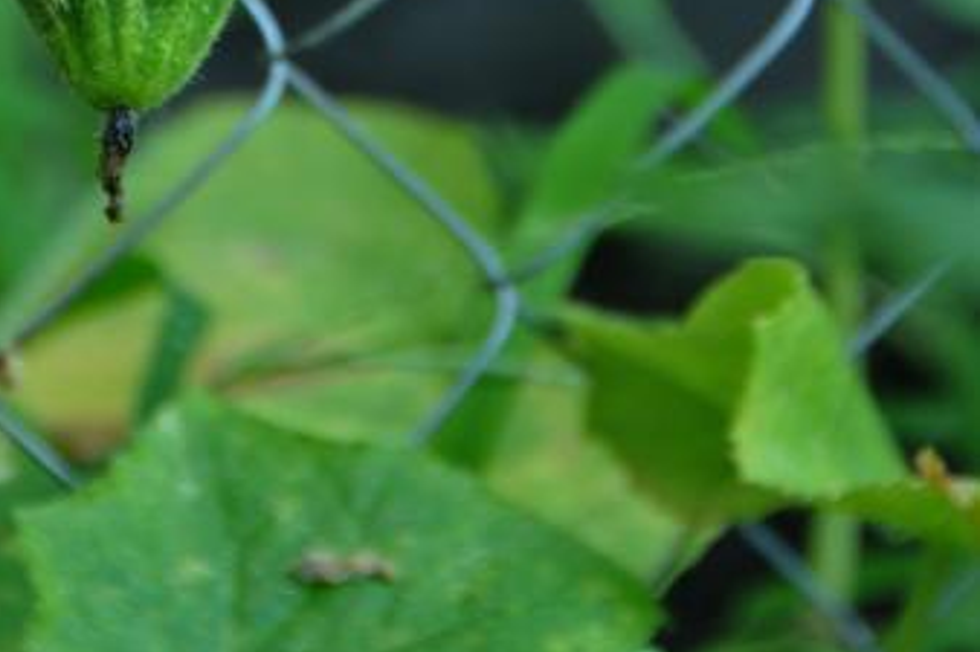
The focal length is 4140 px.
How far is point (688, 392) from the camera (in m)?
0.610
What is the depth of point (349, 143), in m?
0.782
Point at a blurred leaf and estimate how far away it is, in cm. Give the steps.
Pixel: (273, 273)
Opposite edges: (24, 354), (494, 210)
Span in the image = √((494 - 24)² + (354 - 210)²) = 492 px
Actual span ≈ 8.9 cm
Depth = focal length × actual span / span in the image = 4140 × 8.9 / 492 = 74.9 cm
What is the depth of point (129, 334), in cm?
76.1
